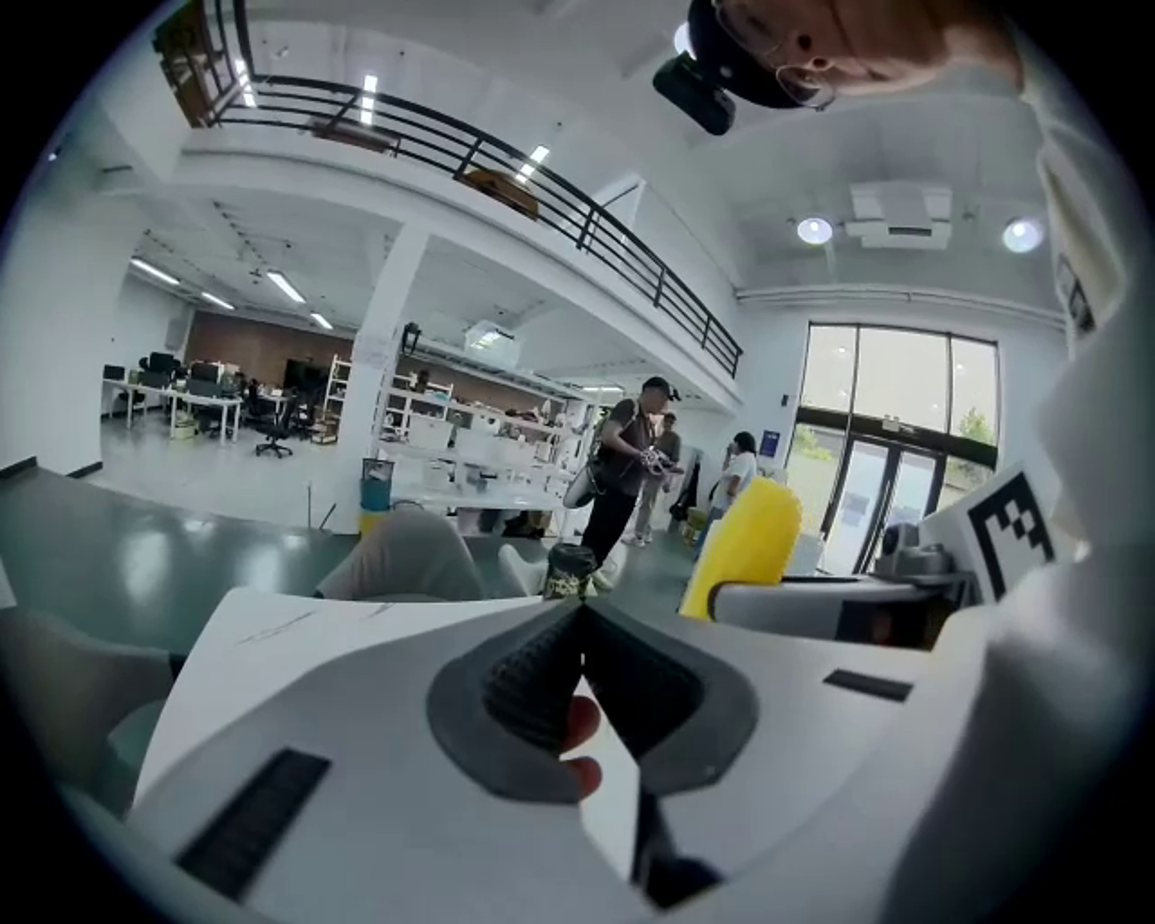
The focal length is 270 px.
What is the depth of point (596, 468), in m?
1.906
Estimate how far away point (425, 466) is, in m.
2.273
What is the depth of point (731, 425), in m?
4.466
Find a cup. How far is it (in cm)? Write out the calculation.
Pixel: (567, 571)
Edge pixels: (547, 569), (590, 575)
Span in pixels = √((590 − 547)² + (575 − 569)²) = 43 px
Real span ≈ 7.3 cm
Distance = focal length × real span / span in pixels = 270 × 7.3 / 43 = 45.8 cm
